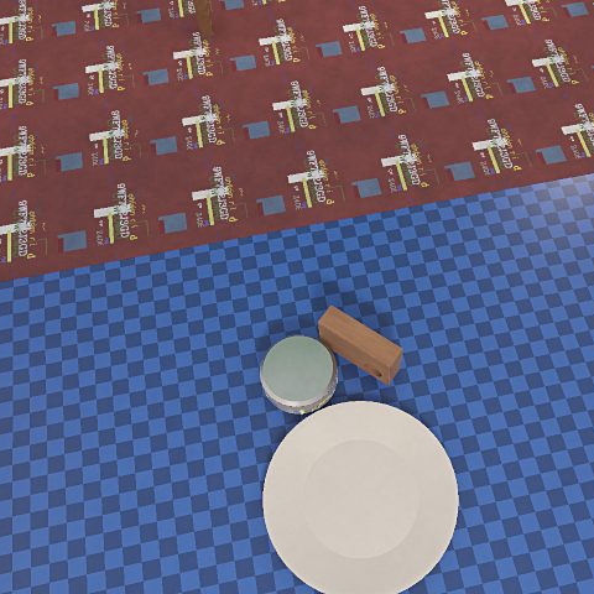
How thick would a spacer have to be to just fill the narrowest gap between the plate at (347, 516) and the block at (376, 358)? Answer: 3 cm
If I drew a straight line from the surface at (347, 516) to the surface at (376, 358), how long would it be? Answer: 17 cm
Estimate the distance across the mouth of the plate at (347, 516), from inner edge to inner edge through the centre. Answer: 20 cm
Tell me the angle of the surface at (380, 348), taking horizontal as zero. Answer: 0°
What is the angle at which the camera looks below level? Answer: 63°
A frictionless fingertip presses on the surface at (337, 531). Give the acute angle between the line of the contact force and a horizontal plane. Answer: 90°
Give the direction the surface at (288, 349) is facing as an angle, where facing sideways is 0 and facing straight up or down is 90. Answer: 90°
